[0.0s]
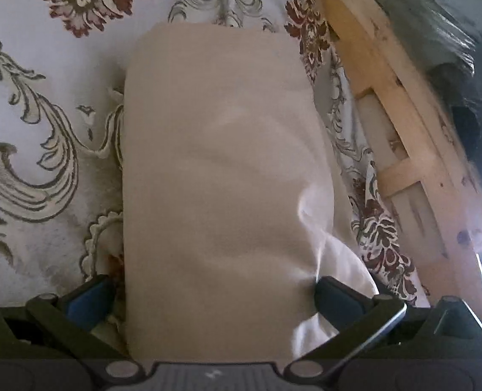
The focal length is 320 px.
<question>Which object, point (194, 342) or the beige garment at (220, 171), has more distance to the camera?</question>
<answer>The beige garment at (220, 171).</answer>
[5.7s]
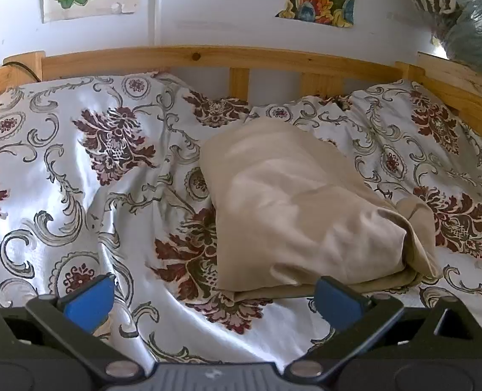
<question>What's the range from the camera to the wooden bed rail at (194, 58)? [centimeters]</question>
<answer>70.1 cm.</answer>
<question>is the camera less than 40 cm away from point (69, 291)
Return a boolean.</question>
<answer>True</answer>
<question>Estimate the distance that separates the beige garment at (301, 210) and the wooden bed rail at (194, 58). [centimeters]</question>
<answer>53.8 cm.</answer>
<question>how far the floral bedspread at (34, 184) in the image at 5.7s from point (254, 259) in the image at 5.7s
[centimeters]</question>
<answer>29.8 cm.</answer>
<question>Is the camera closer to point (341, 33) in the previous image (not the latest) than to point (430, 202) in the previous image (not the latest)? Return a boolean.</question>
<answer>False</answer>
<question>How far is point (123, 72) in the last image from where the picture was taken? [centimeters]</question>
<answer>67.8 cm.</answer>
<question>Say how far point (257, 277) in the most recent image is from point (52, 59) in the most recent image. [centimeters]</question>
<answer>71.6 cm.</answer>
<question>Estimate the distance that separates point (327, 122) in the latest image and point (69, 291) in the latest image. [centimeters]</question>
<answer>61.1 cm.</answer>
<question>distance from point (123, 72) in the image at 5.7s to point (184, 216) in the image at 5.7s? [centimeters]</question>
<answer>46.4 cm.</answer>
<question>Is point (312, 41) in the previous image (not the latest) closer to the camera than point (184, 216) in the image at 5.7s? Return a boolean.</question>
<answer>False</answer>
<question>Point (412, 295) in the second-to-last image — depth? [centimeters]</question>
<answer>37.7 cm.</answer>
